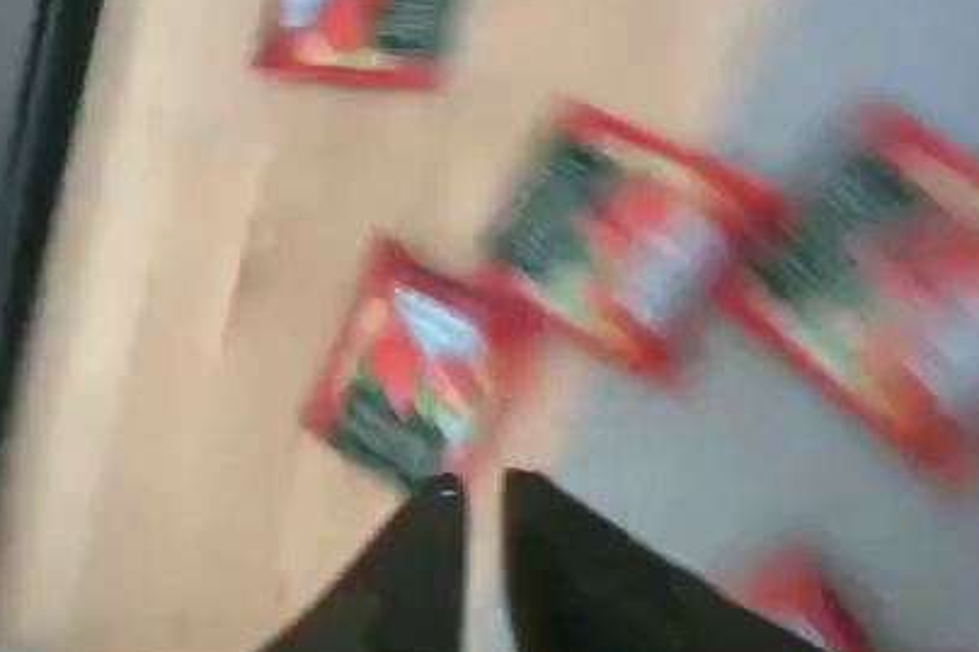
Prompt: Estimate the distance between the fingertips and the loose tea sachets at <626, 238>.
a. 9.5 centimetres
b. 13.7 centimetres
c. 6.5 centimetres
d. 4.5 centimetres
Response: b

